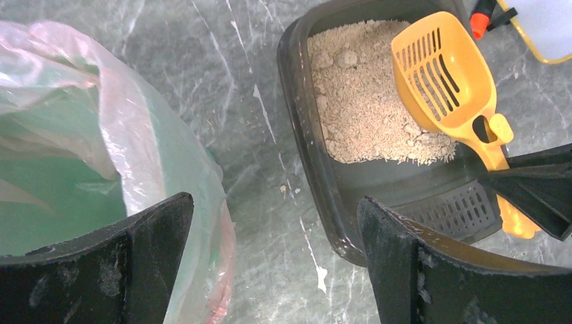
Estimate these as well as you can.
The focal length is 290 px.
How long would the orange slotted scoop be if I held it up to a ruler, in inches? Roughly is fine. Roughly 6 inches
Quick one: is the orange slotted scoop under 7 inches wide? (Y/N) Y
what depth is the orange slotted scoop at
[inches] Roughly is fine. Roughly 12 inches
